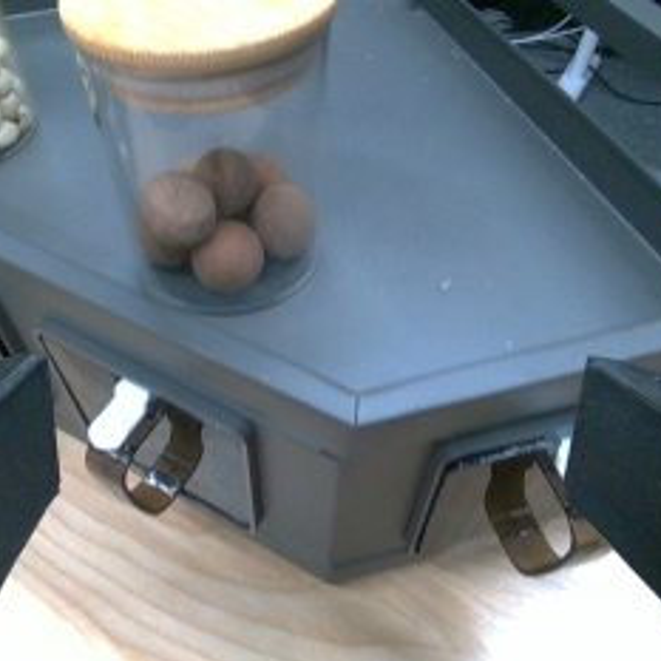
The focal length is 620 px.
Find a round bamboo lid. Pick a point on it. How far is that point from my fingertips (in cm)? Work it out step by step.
Where the fingertips would meet: pixel (305, 376), depth ≈ 11.2 cm
Round bamboo lid: pixel (160, 38), depth ≈ 13.0 cm
Forward = object depth - fingertip depth = 13.0 - 11.2 = 1.8 cm
Right of the fingertips ≈ -2.9 cm
Down from the fingertips ≈ -7.0 cm
Distance = √(forward² + right² + down²) = √(1.8² + (-2.9)² + (-7.0)²) = 7.8 cm
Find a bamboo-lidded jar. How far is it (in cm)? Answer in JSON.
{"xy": [202, 66], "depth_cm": 12.9}
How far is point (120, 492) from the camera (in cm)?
20.3
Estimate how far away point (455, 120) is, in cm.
25.5
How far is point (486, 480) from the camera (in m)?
0.190
